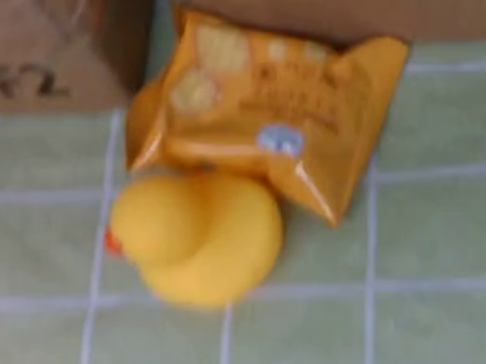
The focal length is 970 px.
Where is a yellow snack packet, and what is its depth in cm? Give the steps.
Pixel: (287, 111)
Edges: (159, 76), (377, 135)
Size in pixels = √((377 − 159)² + (135 − 76)²) = 226 px
True size ≈ 7.9 cm
Distance = focal length × true size / size in pixels = 970 × 7.9 / 226 = 33.9 cm
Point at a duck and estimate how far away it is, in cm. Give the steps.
Pixel: (199, 233)
Edges: (107, 228), (279, 249)
Size in pixels = √((279 − 107)² + (249 − 228)²) = 173 px
True size ≈ 5.6 cm
Distance = focal length × true size / size in pixels = 970 × 5.6 / 173 = 31.4 cm
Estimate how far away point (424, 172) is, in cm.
33.9
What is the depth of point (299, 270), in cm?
33.2
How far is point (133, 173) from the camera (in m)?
0.36
